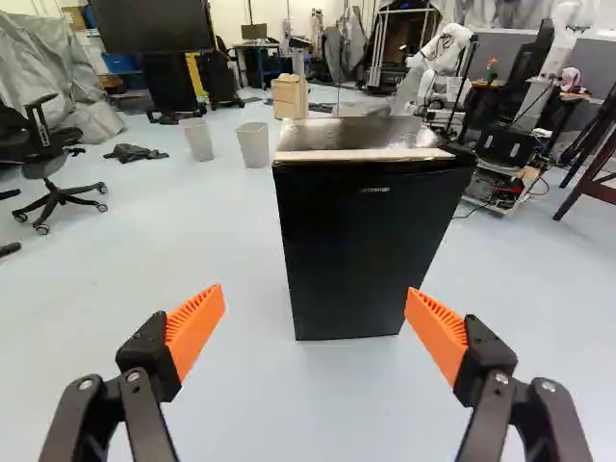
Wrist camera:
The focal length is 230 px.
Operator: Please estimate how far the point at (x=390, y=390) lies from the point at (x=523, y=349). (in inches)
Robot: 24.6 in
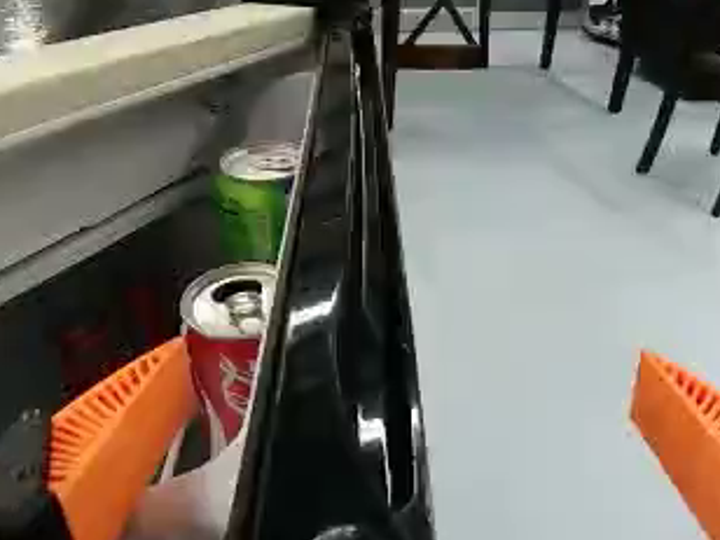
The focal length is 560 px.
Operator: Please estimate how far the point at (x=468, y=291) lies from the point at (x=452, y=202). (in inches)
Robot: 18.1 in
